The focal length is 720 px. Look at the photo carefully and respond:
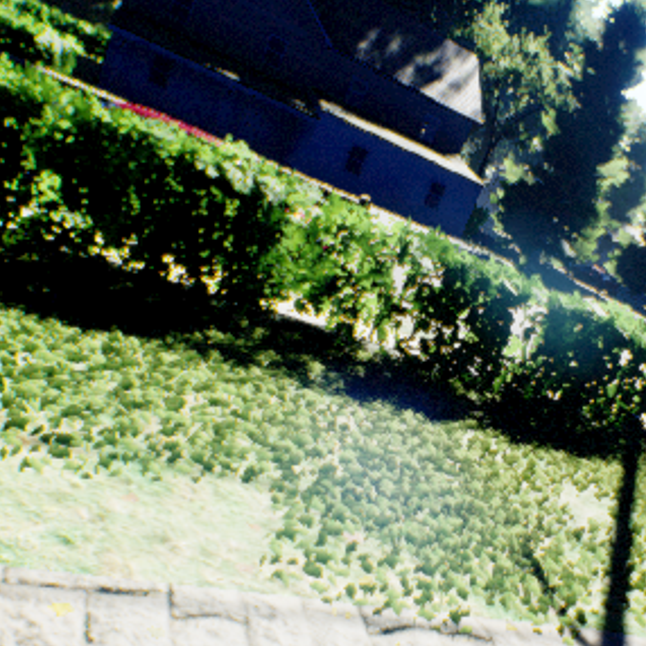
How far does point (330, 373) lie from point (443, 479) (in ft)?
7.35

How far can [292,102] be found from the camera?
1555 inches

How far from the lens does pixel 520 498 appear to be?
687cm

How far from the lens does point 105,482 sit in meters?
4.80

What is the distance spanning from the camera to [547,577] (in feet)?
17.7

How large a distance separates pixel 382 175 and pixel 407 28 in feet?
41.7

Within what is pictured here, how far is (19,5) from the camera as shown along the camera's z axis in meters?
63.4

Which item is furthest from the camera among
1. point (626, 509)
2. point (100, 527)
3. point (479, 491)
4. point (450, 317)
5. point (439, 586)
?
point (450, 317)

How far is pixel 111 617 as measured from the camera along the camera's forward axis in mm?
3644

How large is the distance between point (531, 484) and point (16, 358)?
4780mm

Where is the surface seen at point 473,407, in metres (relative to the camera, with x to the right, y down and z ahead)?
(1.99, 1.12, 9.21)

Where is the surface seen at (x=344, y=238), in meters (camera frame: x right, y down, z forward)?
(0.33, -0.98, 8.80)

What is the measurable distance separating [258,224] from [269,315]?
104 centimetres

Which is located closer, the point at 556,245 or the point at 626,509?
the point at 626,509

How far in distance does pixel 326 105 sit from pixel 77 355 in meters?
36.4

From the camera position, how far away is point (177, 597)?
3924 millimetres

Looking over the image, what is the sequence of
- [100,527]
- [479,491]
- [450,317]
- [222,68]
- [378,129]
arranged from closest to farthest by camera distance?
[100,527] < [479,491] < [450,317] < [222,68] < [378,129]

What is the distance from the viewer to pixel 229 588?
4.13 meters

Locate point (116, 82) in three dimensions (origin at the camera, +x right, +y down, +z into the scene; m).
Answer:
(-10.16, -12.37, 41.93)

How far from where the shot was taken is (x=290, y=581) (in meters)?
4.37

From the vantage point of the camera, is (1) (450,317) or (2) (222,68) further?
(2) (222,68)

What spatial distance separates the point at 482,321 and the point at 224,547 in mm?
5871

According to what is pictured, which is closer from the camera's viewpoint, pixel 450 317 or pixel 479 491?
pixel 479 491
